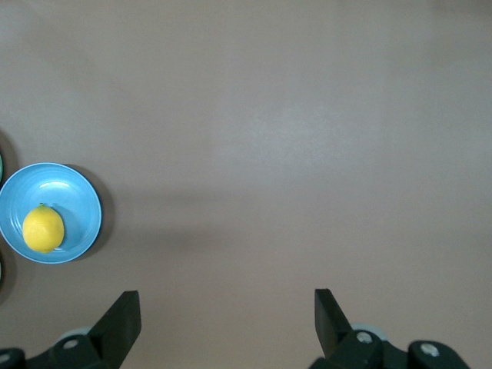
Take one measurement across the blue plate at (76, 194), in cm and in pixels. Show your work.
Real size ≈ 19.7 cm
Edges: (51, 163), (51, 264)
Apparent size = 264 - 163 = 101 px
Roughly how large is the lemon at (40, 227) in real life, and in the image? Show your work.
Real size ≈ 7.5 cm
Edges: (28, 215), (58, 245)
Apparent size = √((58 - 28)² + (245 - 215)²) = 42 px
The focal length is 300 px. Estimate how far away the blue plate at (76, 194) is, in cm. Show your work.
Distance from the camera = focal length · real size / apparent size = 300 · 19.7 / 101 = 58.5 cm
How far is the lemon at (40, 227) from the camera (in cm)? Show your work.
Distance from the camera = focal length · real size / apparent size = 300 · 7.5 / 42 = 53.6 cm
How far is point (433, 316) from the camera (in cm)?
62.5
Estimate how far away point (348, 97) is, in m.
0.583
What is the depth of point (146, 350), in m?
0.617
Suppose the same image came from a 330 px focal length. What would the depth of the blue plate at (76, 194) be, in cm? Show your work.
Distance from the camera = focal length · real size / apparent size = 330 · 19.7 / 101 = 64.4 cm
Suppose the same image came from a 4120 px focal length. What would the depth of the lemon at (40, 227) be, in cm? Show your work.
Distance from the camera = focal length · real size / apparent size = 4120 · 7.5 / 42 = 735.7 cm
